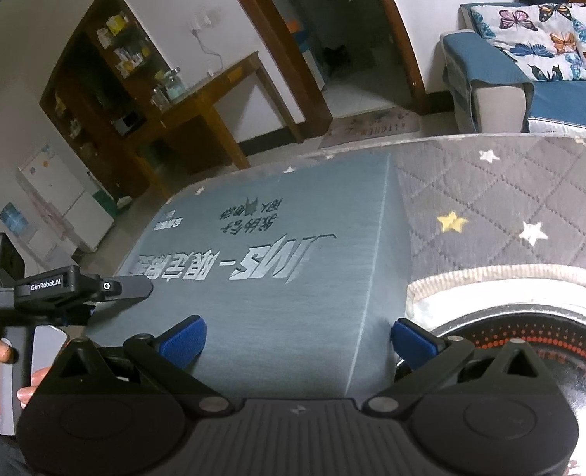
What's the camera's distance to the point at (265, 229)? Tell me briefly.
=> 17.8 centimetres from the camera.
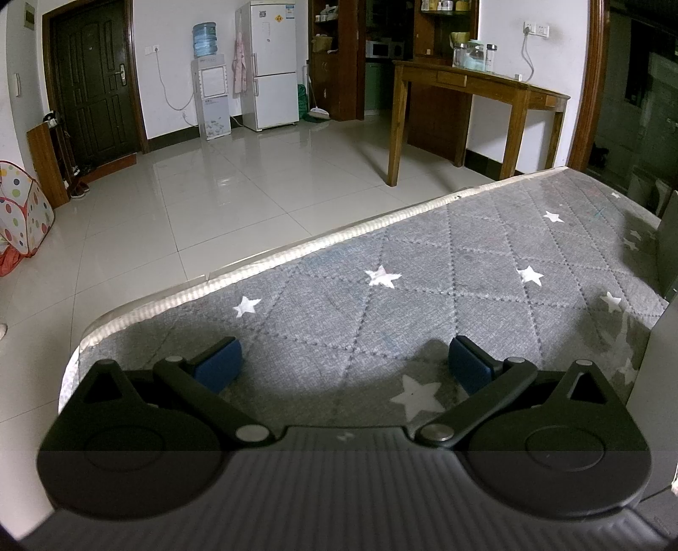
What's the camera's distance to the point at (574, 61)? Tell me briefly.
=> 120.7 centimetres from the camera.
